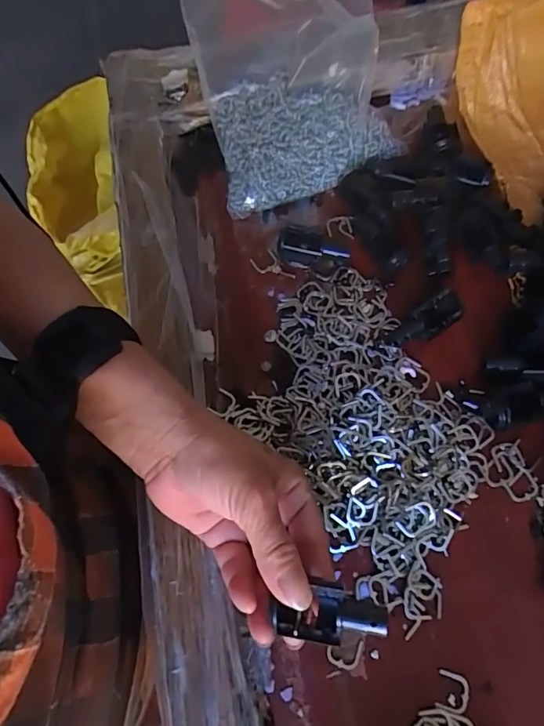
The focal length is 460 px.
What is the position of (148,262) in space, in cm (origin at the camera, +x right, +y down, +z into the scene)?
(-9.1, -7.4, 34.0)

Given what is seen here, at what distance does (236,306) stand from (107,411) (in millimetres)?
137

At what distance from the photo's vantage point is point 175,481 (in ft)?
0.762

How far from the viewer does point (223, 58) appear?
41.8 cm

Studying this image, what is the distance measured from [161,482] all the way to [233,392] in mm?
101

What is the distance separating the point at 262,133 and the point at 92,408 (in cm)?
26.1

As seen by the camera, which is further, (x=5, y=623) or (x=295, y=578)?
(x=295, y=578)

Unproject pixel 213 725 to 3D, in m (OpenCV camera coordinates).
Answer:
(-0.030, 0.188, 0.240)

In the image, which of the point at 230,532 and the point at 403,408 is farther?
the point at 403,408

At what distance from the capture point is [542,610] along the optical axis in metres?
0.266

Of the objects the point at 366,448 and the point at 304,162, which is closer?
the point at 366,448

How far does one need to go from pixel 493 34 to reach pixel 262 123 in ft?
0.690

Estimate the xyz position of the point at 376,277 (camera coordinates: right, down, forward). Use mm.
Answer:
(79, -64, 348)

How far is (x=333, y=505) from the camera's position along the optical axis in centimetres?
28.8

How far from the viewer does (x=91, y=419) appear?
251 mm

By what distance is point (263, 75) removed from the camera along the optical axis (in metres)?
0.387

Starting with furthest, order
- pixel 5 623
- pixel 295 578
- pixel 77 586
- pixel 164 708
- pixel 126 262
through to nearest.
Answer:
1. pixel 126 262
2. pixel 77 586
3. pixel 164 708
4. pixel 295 578
5. pixel 5 623

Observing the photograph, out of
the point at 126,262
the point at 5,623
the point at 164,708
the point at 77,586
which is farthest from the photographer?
the point at 126,262

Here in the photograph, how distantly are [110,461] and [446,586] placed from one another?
0.802 ft

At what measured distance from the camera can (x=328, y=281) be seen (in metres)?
0.351

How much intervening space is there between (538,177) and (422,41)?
0.157m

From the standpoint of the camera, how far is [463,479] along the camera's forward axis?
0.289m

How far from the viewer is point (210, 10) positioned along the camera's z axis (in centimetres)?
42.6
